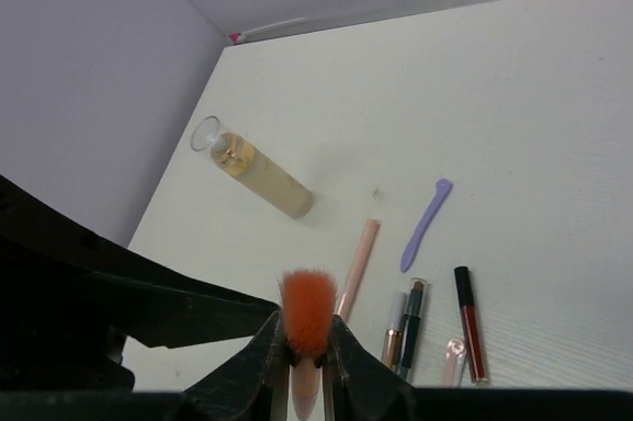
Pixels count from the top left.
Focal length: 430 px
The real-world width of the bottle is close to 0.040m.
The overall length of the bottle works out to 0.167m.
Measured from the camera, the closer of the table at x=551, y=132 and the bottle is the table.
